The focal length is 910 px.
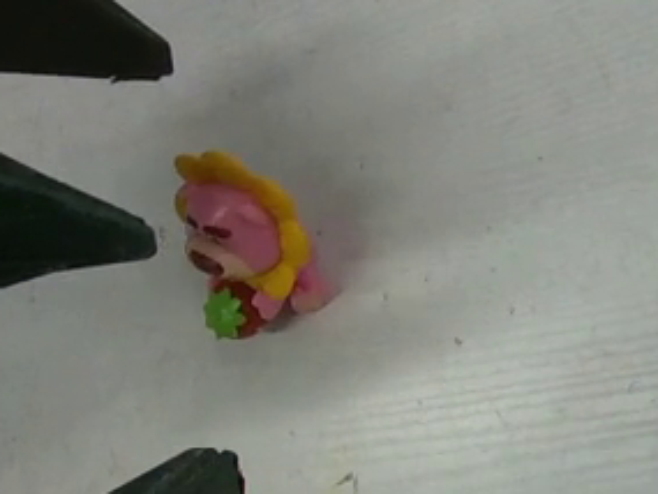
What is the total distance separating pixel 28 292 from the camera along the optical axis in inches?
15.90

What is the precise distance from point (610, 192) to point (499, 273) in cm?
4.5

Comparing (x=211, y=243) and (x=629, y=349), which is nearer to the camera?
(x=629, y=349)

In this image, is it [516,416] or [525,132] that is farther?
[525,132]

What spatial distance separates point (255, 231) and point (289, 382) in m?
0.06

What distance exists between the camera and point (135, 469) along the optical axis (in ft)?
1.16

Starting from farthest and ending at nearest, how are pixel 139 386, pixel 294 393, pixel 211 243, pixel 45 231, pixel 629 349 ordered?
pixel 139 386
pixel 294 393
pixel 211 243
pixel 629 349
pixel 45 231

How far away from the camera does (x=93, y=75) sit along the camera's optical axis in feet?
1.04

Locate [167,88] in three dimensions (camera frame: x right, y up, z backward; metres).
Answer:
(-0.066, 0.065, -0.398)

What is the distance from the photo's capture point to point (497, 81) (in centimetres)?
32.4

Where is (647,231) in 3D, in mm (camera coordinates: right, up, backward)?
(102, 5, -283)

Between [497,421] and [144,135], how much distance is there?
7.76 inches

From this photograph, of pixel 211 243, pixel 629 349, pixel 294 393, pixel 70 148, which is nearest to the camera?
pixel 629 349

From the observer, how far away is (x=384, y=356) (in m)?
0.32

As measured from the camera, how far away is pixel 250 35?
384 mm

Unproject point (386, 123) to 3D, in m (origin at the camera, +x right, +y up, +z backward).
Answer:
(0.022, 0.045, -0.342)

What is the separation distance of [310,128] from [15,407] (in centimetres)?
16.9

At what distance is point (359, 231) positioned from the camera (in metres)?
0.34

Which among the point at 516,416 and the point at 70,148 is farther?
the point at 70,148

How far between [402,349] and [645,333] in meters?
0.08

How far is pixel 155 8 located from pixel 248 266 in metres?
0.16

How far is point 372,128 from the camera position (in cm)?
34.4

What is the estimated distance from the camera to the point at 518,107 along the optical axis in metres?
0.32
